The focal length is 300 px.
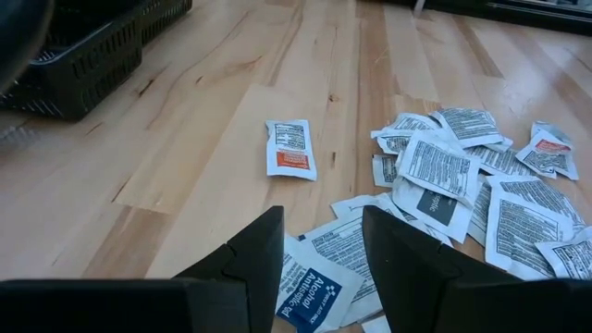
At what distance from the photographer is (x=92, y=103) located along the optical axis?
8.44 inches

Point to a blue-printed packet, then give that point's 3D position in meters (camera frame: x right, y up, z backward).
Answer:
[310, 283], at (0.006, -0.054, -0.141)

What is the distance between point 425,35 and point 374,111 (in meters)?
0.222

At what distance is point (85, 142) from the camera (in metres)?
0.197

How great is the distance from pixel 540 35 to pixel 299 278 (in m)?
0.550

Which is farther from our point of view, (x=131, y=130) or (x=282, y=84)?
(x=282, y=84)

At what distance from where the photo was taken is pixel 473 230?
0.175 m

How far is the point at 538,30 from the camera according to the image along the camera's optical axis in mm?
468

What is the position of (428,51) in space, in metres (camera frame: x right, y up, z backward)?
(0.161, 0.145, -0.366)

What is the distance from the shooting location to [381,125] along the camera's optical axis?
246 millimetres

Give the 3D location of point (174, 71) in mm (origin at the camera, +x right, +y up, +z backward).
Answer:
(-112, 88, -271)

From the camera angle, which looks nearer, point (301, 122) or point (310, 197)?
point (310, 197)

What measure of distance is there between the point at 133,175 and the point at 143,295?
0.557 ft

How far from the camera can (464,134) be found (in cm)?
23.2

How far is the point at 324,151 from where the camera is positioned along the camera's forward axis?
0.217m

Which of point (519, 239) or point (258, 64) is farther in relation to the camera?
point (258, 64)

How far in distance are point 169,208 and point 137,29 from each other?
6.37 inches

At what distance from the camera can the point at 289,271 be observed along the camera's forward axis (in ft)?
0.476
